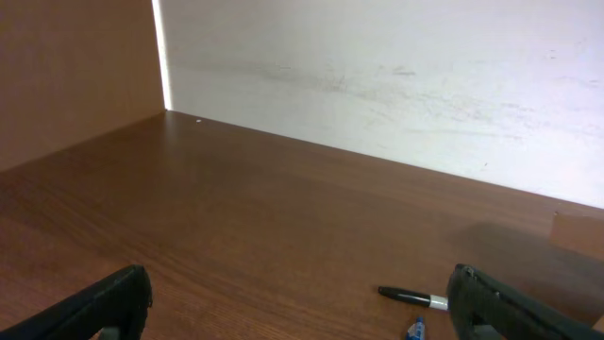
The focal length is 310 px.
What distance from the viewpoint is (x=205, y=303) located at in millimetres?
290

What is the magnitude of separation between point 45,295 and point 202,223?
163mm

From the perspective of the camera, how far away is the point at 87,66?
54.4 cm

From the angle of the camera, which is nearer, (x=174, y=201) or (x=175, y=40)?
(x=174, y=201)

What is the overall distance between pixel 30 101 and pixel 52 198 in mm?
181

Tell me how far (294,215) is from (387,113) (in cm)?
28.7

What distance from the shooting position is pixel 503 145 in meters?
0.54

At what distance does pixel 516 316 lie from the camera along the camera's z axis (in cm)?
6.6

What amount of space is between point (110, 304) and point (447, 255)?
0.39 m

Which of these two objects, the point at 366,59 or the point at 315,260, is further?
the point at 366,59

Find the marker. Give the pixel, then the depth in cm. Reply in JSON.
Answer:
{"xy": [412, 297], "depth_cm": 31.0}

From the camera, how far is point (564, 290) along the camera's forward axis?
1.149 ft

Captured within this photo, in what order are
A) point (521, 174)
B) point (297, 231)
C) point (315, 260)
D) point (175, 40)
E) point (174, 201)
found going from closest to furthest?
point (315, 260)
point (297, 231)
point (174, 201)
point (521, 174)
point (175, 40)

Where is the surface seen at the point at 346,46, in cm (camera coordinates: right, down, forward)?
(8.0, -22.5, 55.4)

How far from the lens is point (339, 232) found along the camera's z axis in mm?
403

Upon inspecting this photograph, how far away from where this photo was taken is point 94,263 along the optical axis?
1.043 ft

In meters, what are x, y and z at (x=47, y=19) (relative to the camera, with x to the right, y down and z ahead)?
(-0.398, -0.236, 0.474)

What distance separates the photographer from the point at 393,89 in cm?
55.9

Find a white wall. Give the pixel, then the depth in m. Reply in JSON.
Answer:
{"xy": [396, 86], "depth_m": 0.554}
